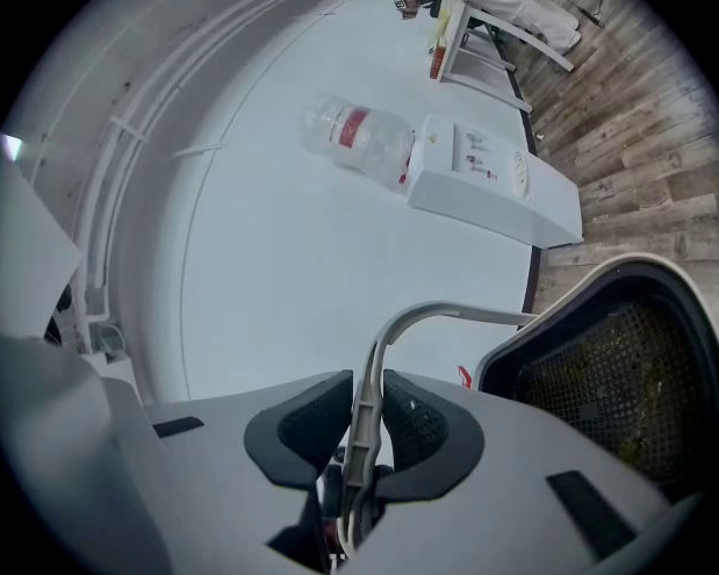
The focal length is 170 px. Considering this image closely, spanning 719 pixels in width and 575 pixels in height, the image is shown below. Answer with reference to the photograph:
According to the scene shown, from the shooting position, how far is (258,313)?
2.638ft

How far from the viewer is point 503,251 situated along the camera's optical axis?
0.73 m

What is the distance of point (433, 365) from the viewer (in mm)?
770

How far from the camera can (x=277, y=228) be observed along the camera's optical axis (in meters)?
0.79

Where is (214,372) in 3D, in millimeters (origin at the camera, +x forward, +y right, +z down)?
(837, -889, 522)

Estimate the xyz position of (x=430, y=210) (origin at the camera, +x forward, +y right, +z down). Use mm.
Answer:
(742, 329, -356)

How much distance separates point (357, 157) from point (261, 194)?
53.9 centimetres

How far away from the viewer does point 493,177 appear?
45.8cm

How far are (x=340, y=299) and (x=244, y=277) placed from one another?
51.3 cm

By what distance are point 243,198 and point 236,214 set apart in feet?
0.32

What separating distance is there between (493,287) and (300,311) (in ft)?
3.10

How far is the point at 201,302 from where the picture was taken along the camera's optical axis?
2.702ft

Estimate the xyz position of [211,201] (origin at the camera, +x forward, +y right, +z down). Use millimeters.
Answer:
(805, -884, -511)

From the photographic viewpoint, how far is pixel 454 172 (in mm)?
468

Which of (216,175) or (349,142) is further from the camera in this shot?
(216,175)

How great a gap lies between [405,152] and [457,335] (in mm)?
815

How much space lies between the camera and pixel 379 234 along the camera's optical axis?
0.77 m

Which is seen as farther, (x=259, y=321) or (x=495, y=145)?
(x=259, y=321)

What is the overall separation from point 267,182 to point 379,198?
1.942 feet

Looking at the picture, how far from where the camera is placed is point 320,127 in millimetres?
525
